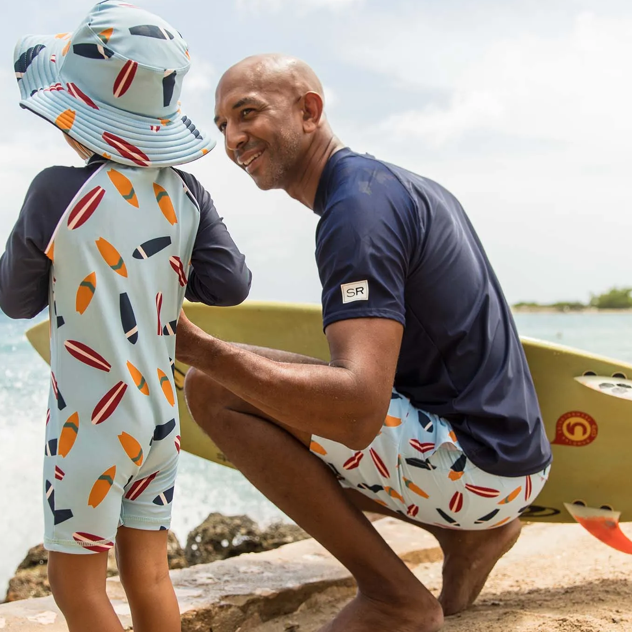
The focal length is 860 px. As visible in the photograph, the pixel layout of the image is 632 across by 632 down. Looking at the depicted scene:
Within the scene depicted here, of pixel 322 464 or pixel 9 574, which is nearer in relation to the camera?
pixel 322 464

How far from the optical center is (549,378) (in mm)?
2683

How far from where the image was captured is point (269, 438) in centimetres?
213

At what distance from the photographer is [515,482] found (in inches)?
83.3

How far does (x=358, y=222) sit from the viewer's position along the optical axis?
1877 mm

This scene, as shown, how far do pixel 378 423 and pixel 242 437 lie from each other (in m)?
0.44

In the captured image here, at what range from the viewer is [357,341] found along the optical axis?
1.81m

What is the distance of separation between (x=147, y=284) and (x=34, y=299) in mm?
219

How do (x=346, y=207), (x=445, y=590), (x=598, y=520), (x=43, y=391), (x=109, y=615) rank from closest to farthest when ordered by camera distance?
1. (x=109, y=615)
2. (x=346, y=207)
3. (x=445, y=590)
4. (x=598, y=520)
5. (x=43, y=391)

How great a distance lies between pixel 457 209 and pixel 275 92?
0.55 metres

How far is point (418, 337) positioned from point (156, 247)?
32.0 inches

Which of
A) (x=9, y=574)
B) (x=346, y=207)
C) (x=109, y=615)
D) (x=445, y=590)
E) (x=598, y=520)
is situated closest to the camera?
(x=109, y=615)

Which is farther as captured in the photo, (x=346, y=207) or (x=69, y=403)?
(x=346, y=207)

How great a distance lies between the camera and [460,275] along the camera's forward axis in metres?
2.07

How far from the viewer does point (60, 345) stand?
143cm

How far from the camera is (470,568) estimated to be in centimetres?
227

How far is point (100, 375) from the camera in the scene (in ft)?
4.60

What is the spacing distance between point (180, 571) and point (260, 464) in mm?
780

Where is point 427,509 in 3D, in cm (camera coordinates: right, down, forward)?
(28, 48, 214)

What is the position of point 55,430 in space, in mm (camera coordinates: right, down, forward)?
(-440, 193, 1411)

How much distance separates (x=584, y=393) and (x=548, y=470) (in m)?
0.37

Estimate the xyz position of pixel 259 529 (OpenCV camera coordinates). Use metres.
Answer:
(-0.27, 1.03, 4.07)

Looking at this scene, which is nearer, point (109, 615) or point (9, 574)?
point (109, 615)
